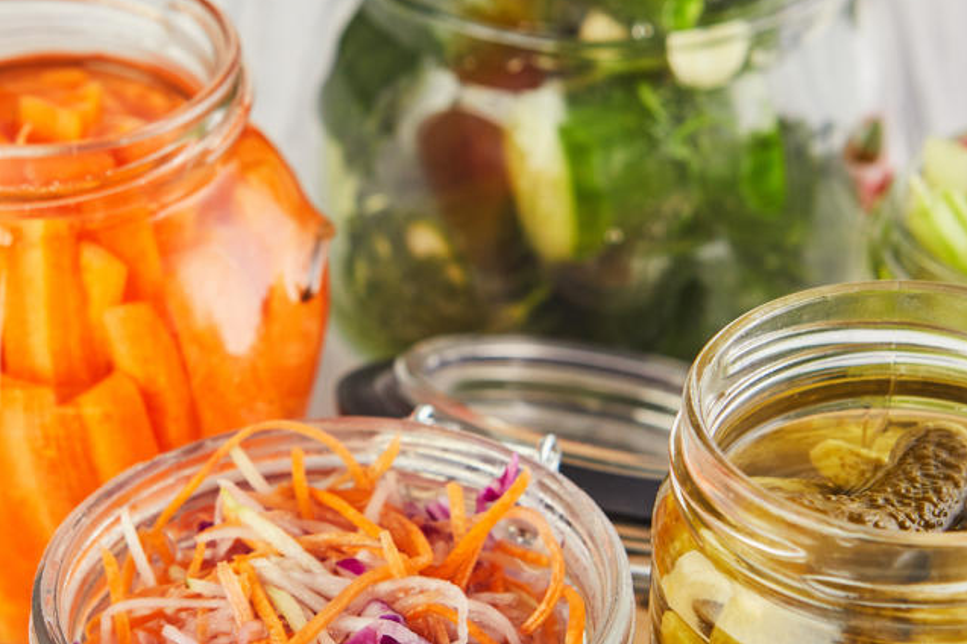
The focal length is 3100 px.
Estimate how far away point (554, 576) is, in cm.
52.5
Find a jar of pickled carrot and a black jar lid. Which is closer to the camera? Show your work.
Jar of pickled carrot: pixel (40, 269), depth ~ 57.4 cm
Black jar lid: pixel (542, 406), depth ~ 65.6 cm
Compare the depths: 57.4 < 65.6
Closer to the camera: jar of pickled carrot
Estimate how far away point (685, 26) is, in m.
0.633
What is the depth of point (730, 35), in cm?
64.0
